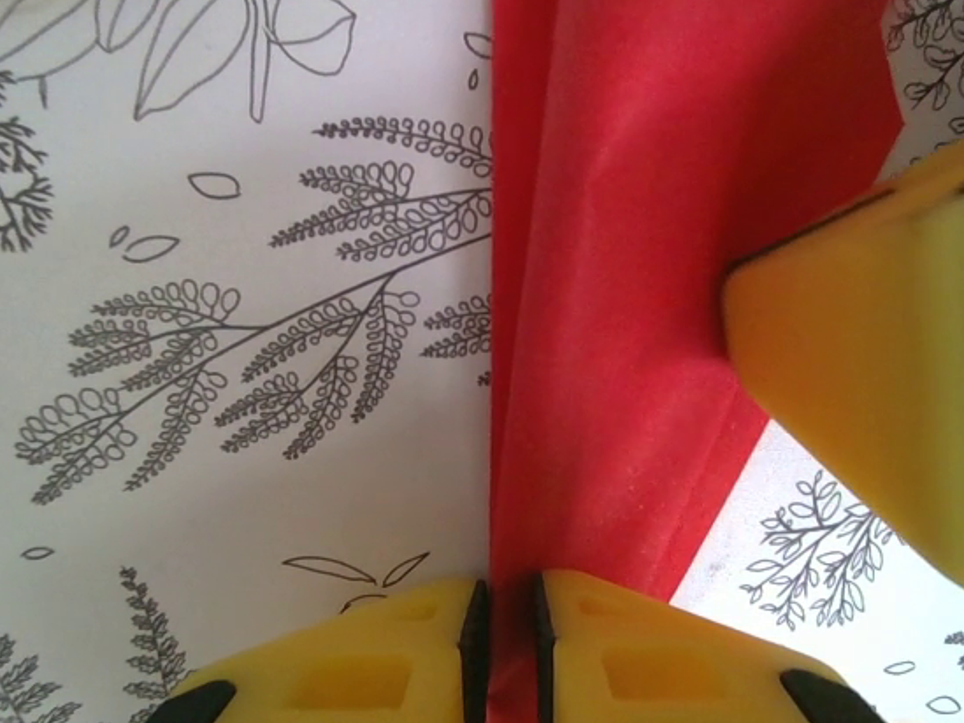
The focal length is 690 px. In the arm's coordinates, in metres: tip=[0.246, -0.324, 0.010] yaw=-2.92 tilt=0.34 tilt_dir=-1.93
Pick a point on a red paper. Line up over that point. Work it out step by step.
Red paper: pixel (696, 95)
Where the gripper would land: (507, 600)
Gap right in the image: about 0.024 m
Gap up in the image: about 0.065 m
Image right, in the arm's axes = (cos(yaw), sin(yaw)) = (cos(-2.92), sin(-2.92)) = (-0.976, -0.220)
Image up, in the arm's axes = (-sin(yaw), cos(yaw)) = (0.220, -0.976)
Move = gap right * image right + gap up * image up = 0.024 * (-0.976, -0.220) + 0.065 * (0.220, -0.976) = (-0.009, -0.069) m
New position = tip + move = (0.246, -0.324) + (-0.009, -0.069) = (0.237, -0.393) m
Length of the move = sqrt((-0.009)^2 + (-0.069)^2) = 0.070 m
Already lined up (within 0.02 m)? 0.070 >= 0.02, so no
